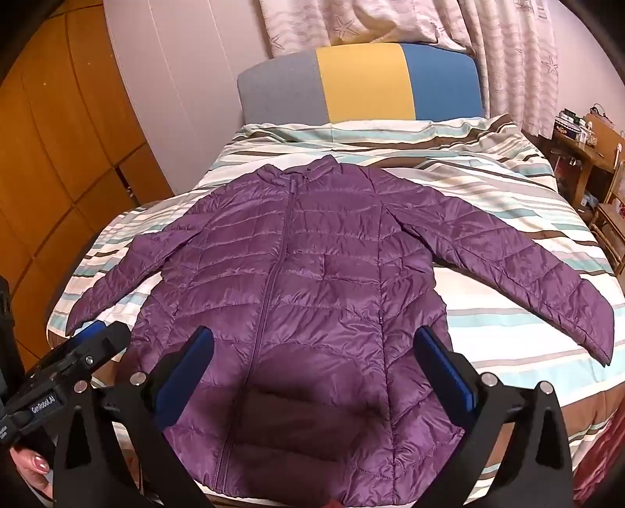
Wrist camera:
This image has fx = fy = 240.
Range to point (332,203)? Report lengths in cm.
41.0 centimetres
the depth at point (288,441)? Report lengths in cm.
15.8 centimetres
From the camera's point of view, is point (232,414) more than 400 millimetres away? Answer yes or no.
no
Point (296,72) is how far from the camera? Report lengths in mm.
771 millimetres
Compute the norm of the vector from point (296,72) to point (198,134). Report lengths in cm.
82.0 centimetres
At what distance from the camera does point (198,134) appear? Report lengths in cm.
125.8 centimetres
